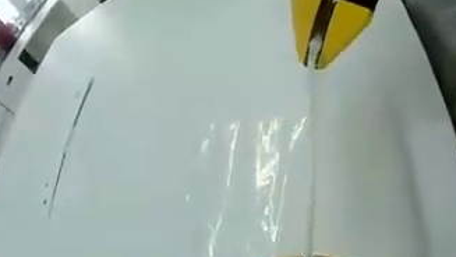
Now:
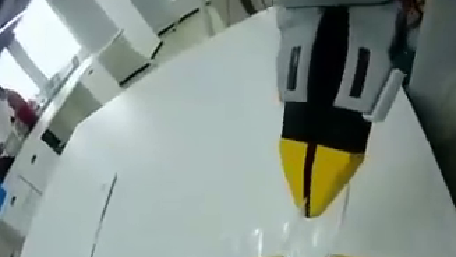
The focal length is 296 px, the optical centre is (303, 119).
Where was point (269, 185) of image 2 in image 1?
[254, 81]
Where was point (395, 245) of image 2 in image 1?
[385, 148]
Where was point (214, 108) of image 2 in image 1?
[200, 9]
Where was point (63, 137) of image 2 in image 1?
[39, 56]
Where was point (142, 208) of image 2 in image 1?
[117, 110]
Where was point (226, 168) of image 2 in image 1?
[209, 65]
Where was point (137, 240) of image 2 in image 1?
[109, 144]
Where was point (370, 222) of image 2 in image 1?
[359, 123]
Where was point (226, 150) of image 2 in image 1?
[210, 48]
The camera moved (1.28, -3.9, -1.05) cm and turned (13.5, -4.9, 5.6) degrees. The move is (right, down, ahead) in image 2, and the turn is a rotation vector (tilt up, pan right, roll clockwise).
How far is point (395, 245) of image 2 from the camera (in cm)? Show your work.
Same point in image 1: (385, 148)
Lens distortion: too large to triangulate
Depth by eye: about 23.6 cm
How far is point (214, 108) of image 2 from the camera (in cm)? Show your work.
Same point in image 1: (200, 9)
Lens distortion: too large to triangulate
Depth by eye: about 53.5 cm
